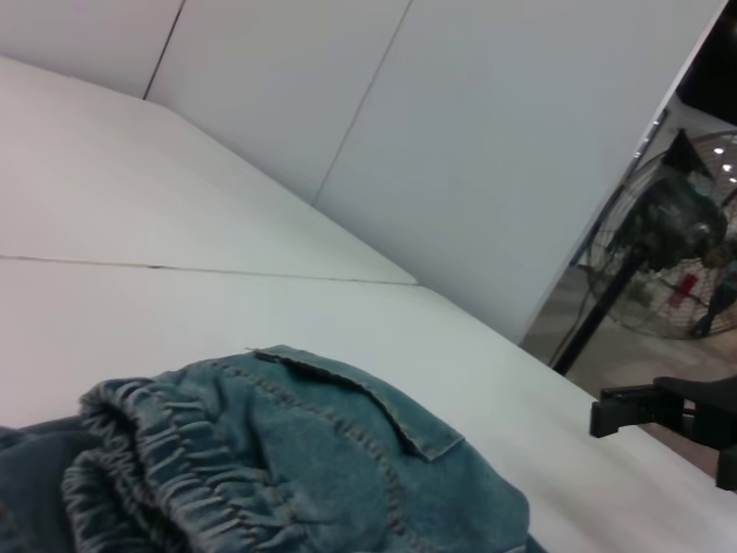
Say which is more distant from the camera: the point at x=289, y=464 or the spot at pixel x=558, y=261.
The spot at pixel x=558, y=261
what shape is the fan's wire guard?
round, like a circle
How far off is the point at x=289, y=464 from the spot at pixel x=485, y=103? Report lengths in mm.
Approx. 796 millimeters
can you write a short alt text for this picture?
a crumpled piece of blue denim clothing lies on a white surface next to a white panel, with a large fan in the background.
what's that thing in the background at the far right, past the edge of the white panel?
it's a big black fan with a round wire cage, mounted on a pole.
